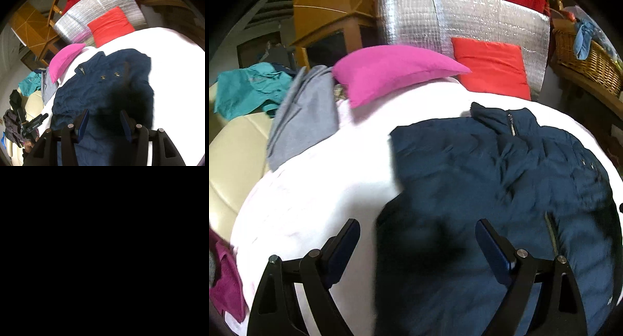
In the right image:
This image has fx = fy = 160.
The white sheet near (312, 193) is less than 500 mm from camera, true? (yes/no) yes
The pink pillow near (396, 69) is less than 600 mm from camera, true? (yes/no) yes
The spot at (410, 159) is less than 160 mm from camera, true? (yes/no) no
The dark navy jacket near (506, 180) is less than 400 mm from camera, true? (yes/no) yes
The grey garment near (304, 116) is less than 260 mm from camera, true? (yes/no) no
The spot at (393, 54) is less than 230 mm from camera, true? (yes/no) no
